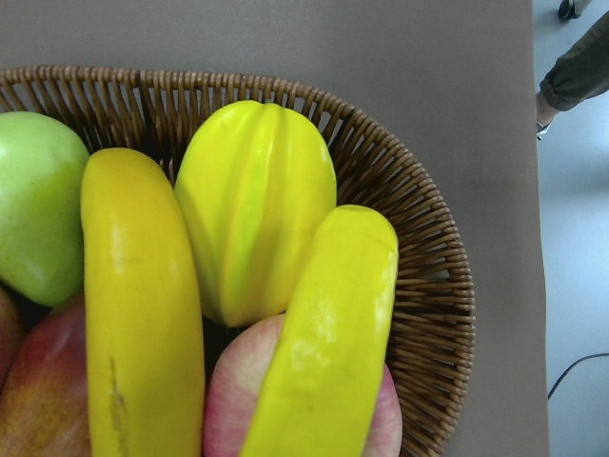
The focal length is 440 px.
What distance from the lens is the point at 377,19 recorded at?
26.6cm

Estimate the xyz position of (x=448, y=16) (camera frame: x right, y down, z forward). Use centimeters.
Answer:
(8.8, -12.8, 26.7)

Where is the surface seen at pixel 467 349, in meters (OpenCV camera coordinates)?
(0.076, 0.057, 0.205)

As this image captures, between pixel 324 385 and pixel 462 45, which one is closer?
pixel 324 385

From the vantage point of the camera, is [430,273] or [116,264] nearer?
[116,264]

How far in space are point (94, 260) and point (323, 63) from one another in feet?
0.572

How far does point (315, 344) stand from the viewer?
0.473ft

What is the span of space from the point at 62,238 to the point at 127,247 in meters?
0.057

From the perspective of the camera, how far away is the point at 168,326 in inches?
6.20

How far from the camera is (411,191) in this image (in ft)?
0.711

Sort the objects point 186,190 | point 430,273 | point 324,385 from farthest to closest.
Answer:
point 430,273 → point 186,190 → point 324,385

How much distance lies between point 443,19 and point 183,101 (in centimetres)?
16.6

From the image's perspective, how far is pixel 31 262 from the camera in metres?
0.193

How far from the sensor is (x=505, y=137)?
261 mm

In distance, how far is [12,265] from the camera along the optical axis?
19.1 cm

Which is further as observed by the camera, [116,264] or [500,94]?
[500,94]

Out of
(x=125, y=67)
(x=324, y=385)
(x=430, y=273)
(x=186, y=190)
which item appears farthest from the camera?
(x=125, y=67)

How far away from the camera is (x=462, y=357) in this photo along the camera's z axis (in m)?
0.205

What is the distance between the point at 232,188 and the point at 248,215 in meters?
0.015

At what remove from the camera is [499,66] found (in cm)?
26.5

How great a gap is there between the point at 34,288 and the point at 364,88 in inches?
8.01

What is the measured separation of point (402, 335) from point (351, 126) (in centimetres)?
11.1

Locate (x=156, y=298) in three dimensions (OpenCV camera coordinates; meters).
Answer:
(-0.053, 0.026, 0.157)
